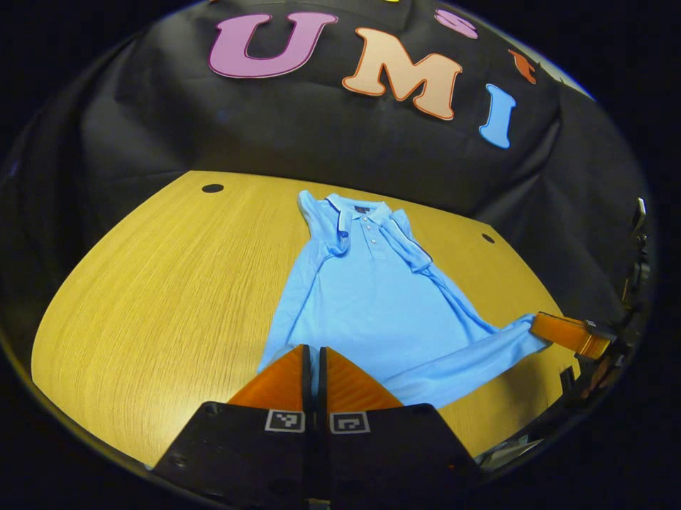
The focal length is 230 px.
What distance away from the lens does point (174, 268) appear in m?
0.25

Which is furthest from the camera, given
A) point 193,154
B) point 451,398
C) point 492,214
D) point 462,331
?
point 492,214

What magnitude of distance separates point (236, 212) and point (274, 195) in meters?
0.12

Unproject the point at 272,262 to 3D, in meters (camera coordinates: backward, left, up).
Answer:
(-0.313, 0.098, -0.012)

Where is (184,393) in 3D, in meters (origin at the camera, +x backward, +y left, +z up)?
(-0.136, 0.143, -0.150)

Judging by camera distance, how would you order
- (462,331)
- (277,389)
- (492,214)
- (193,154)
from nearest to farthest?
(277,389) < (462,331) < (193,154) < (492,214)

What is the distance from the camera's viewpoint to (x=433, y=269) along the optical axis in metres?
0.36

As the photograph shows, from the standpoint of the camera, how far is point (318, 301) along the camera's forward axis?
27.1 cm

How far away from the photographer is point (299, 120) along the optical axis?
46.3 cm

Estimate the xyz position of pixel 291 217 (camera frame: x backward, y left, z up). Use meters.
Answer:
(-0.426, 0.093, 0.082)

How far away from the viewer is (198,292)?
0.24 metres

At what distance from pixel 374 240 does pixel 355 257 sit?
0.07 metres

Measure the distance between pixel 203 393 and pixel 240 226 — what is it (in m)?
0.31

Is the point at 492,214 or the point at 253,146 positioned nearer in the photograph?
the point at 253,146

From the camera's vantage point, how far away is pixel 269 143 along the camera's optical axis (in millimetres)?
497

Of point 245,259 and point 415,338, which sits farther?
point 245,259

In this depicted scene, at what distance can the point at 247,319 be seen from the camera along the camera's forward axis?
9.02 inches

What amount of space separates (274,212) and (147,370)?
37.7 centimetres

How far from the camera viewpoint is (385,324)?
0.27 meters

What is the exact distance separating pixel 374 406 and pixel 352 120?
2.019 ft

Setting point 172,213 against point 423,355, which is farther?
point 172,213

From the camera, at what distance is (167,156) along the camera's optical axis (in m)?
0.43

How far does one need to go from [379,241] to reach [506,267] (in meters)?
0.40
